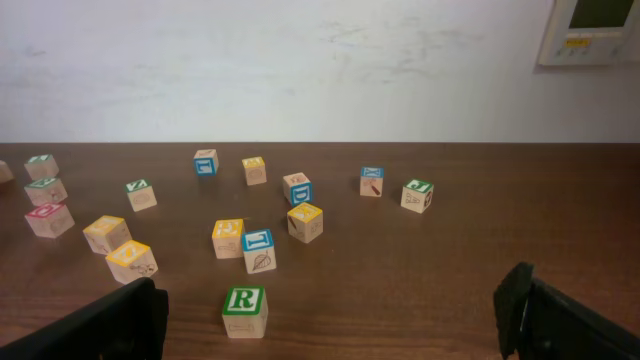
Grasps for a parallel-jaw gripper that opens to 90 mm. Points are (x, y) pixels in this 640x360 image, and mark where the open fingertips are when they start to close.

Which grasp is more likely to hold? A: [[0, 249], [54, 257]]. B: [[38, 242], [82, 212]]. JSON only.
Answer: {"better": "B", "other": "misses"}

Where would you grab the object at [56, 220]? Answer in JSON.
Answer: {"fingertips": [[22, 237], [81, 214]]}

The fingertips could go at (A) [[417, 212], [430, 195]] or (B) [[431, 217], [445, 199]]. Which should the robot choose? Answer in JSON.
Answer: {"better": "A", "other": "slips"}

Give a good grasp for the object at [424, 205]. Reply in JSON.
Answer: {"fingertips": [[394, 197], [438, 204]]}

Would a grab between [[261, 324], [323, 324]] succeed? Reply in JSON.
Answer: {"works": false, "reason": "finger_hits_object"}

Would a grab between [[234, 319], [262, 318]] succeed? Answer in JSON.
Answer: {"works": false, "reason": "too_narrow"}

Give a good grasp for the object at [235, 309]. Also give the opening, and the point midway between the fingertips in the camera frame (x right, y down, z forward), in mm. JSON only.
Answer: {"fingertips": [[218, 318], [278, 319]], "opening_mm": 53, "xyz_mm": [-59, 121, 279]}

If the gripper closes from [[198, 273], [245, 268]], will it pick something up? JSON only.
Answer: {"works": false, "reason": "finger_hits_object"}

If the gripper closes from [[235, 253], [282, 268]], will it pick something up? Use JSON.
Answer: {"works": false, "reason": "blocked"}

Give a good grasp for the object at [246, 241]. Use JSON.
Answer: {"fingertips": [[246, 275], [276, 246]]}

